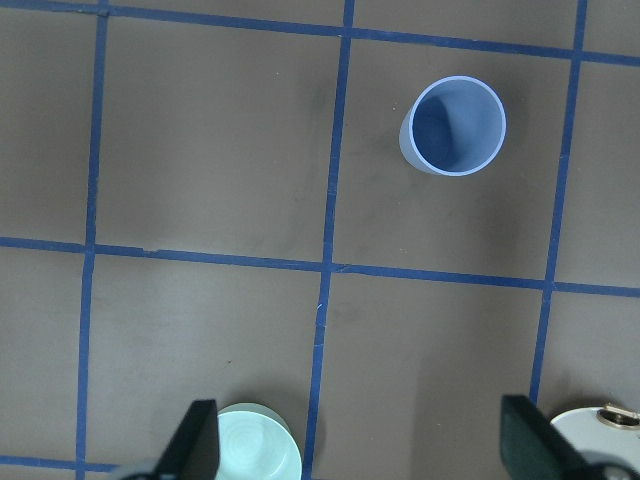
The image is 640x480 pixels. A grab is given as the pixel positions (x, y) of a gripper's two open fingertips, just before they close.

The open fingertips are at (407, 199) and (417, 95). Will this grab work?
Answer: No

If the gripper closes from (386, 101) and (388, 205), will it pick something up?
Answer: No

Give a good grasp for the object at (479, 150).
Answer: [[427, 82], [467, 178]]

